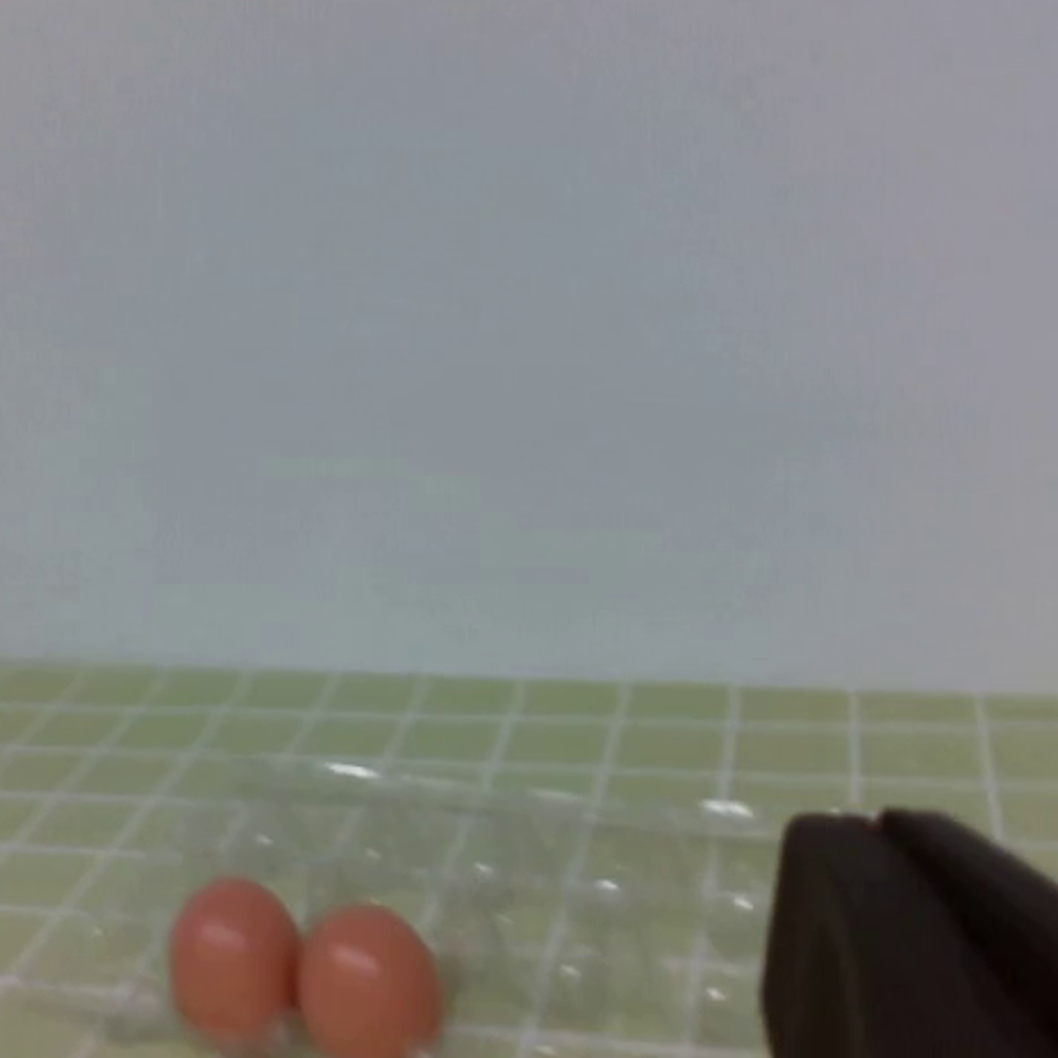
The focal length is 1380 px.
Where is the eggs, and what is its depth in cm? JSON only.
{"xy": [235, 961], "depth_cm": 42.2}
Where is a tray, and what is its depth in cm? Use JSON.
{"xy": [610, 865], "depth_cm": 50.5}
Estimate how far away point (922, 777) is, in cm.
53.6
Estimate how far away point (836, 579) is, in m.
0.589
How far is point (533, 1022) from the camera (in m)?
0.435
